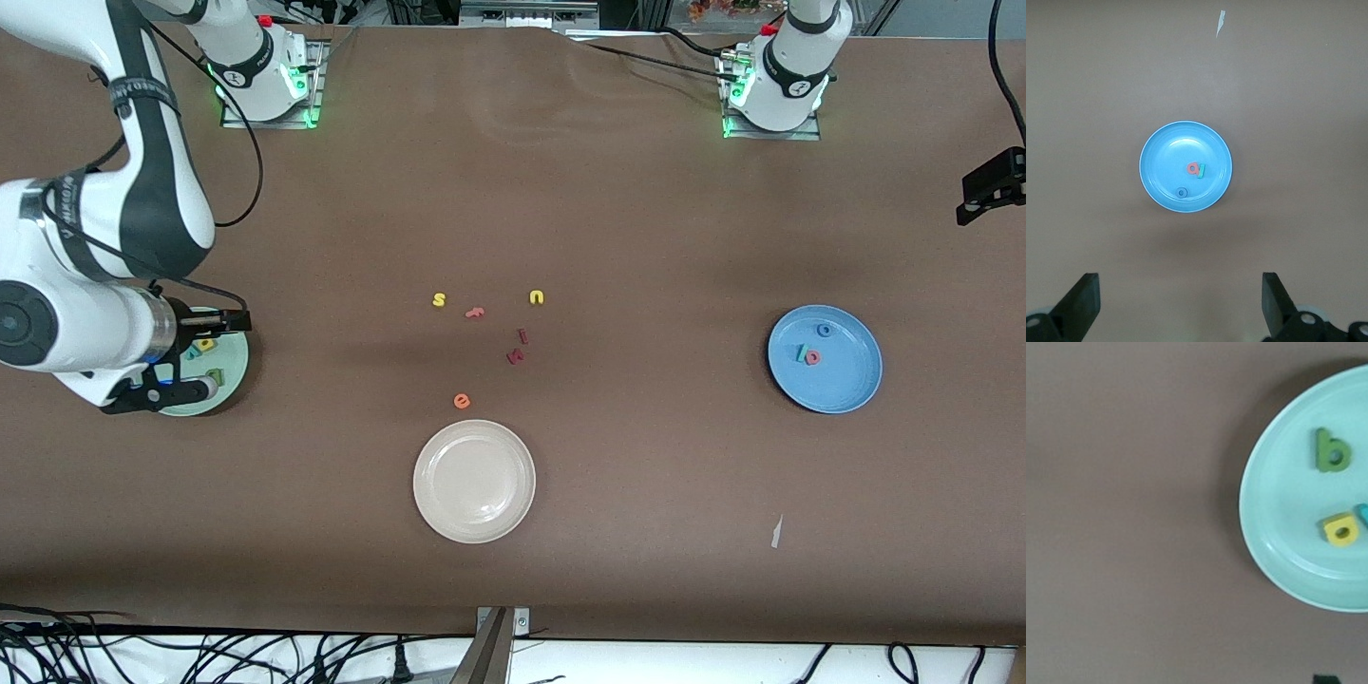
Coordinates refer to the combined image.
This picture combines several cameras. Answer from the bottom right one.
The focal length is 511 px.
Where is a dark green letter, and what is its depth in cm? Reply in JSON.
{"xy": [1331, 451], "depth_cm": 37.0}
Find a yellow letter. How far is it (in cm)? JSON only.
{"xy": [1343, 532], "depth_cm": 40.2}
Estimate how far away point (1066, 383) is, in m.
0.355
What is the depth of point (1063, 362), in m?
0.348
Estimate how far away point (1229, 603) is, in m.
0.436
